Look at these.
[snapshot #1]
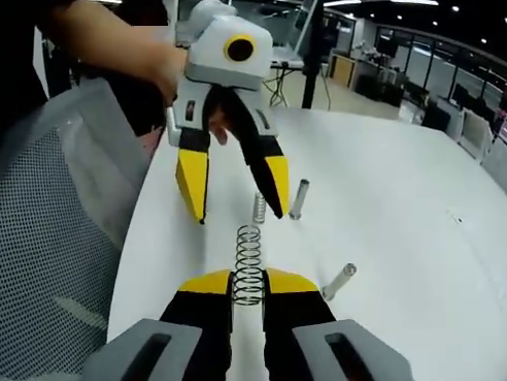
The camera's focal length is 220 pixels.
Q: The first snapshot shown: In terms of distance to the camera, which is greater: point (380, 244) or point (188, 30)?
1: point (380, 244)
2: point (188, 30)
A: 1: point (380, 244)
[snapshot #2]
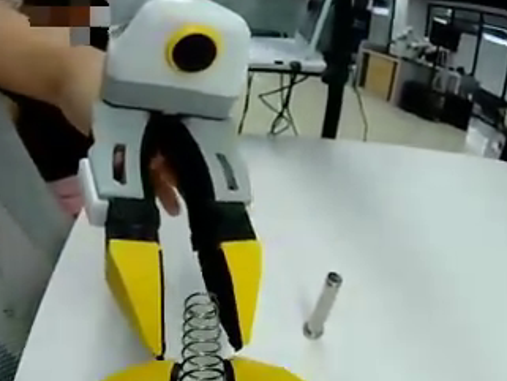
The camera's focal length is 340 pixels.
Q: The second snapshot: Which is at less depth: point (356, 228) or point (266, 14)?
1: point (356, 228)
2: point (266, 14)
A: 1: point (356, 228)
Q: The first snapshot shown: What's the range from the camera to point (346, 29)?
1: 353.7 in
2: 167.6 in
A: 2: 167.6 in
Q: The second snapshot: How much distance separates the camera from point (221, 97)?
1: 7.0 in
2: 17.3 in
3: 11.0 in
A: 1: 7.0 in
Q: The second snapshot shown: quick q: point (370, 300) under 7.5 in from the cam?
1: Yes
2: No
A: 2: No
